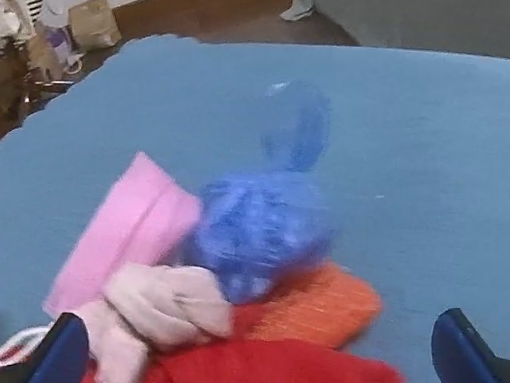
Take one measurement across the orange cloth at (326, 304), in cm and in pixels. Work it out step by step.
Physical span: about 5.1 cm
Opposite edges: (263, 299), (381, 309)
Span in the image = sqrt((381 - 263)^2 + (309 - 299)^2) = 118 px
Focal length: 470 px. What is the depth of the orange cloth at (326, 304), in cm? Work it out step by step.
Distance from the camera = focal length * physical span / span in the image = 470 * 5.1 / 118 = 20.3 cm
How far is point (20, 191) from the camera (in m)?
0.356
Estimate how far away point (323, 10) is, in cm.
185.3
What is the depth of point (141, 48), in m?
0.552
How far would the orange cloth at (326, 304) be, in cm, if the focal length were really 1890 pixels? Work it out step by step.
Distance from the camera = focal length * physical span / span in the image = 1890 * 5.1 / 118 = 81.7 cm
